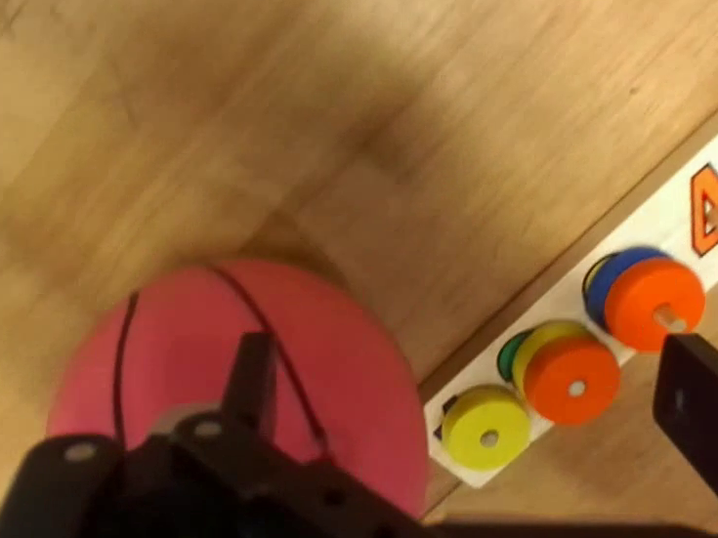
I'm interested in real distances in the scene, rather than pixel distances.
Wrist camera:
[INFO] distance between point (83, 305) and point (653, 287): 8.3 in.
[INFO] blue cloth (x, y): Blue cloth not visible.
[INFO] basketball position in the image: (361, 373)
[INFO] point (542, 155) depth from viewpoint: 10.7 in.
